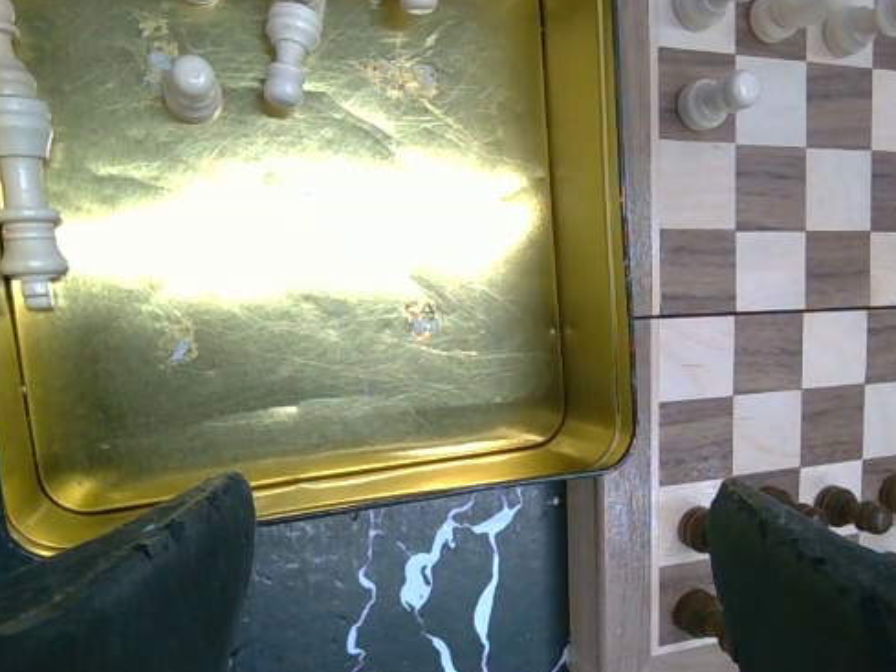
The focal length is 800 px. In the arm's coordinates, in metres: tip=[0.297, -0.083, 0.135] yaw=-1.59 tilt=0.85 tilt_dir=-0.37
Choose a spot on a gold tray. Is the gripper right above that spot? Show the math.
Gold tray: pixel (336, 328)
Where the gripper would land: (353, 421)
Gap right in the picture ≈ -0.006 m
Gap up in the picture ≈ 0.030 m
Picture right, in the arm's axes = (cos(yaw), sin(yaw)) = (cos(-1.59), sin(-1.59)) = (-0.019, -1.000)
Picture up, in the arm's axes = (-sin(yaw), cos(yaw)) = (1.000, -0.019)
Move = gap right * picture right + gap up * picture up = -0.006 * (-0.019, -1.000) + 0.030 * (1.000, -0.019) = (0.030, 0.005) m
Target = tip + move = (0.297, -0.083) + (0.030, 0.005) = (0.327, -0.078) m
Distance to move = sqrt(0.030^2 + 0.005^2) = 0.030 m
Lined up (within 0.02 m)? 0.030 >= 0.02, so no
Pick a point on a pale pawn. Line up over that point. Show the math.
Pale pawn: pixel (713, 99)
Where the gripper would land: (353, 421)
Gap right in the picture ≈ 0.108 m
Gap up in the picture ≈ 0.103 m
Picture right, in the arm's axes = (cos(yaw), sin(yaw)) = (cos(-1.59), sin(-1.59)) = (-0.019, -1.000)
Picture up, in the arm's axes = (-sin(yaw), cos(yaw)) = (1.000, -0.019)
Move = gap right * picture right + gap up * picture up = 0.108 * (-0.019, -1.000) + 0.103 * (1.000, -0.019) = (0.101, -0.110) m
Target = tip + move = (0.297, -0.083) + (0.101, -0.110) = (0.398, -0.193) m
Distance to move = sqrt(0.101^2 + (-0.110)^2) = 0.149 m
Lined up to begin with (within 0.02 m)? 0.149 >= 0.02, so no
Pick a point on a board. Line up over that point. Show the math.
Board: pixel (891, 268)
Where the gripper would land: (353, 421)
Gap right in the picture ≈ 0.202 m
Gap up in the picture ≈ 0.053 m
Picture right, in the arm's axes = (cos(yaw), sin(yaw)) = (cos(-1.59), sin(-1.59)) = (-0.019, -1.000)
Picture up, in the arm's axes = (-sin(yaw), cos(yaw)) = (1.000, -0.019)
Move = gap right * picture right + gap up * picture up = 0.202 * (-0.019, -1.000) + 0.053 * (1.000, -0.019) = (0.049, -0.203) m
Target = tip + move = (0.297, -0.083) + (0.049, -0.203) = (0.346, -0.286) m
Distance to move = sqrt(0.049^2 + (-0.203)^2) = 0.209 m
Lined up to begin with (within 0.02 m)? 0.209 >= 0.02, so no
